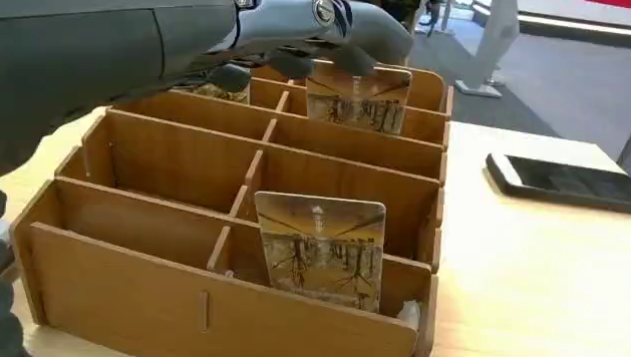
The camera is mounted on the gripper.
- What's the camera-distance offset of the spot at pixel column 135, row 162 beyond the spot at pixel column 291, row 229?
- about 7.3cm
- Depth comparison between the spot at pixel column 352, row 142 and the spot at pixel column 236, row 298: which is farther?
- the spot at pixel column 352, row 142
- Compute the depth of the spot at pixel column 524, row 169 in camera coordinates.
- about 45.7cm
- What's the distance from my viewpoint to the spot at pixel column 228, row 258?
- about 20.7cm
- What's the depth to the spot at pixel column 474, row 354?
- about 25.4cm
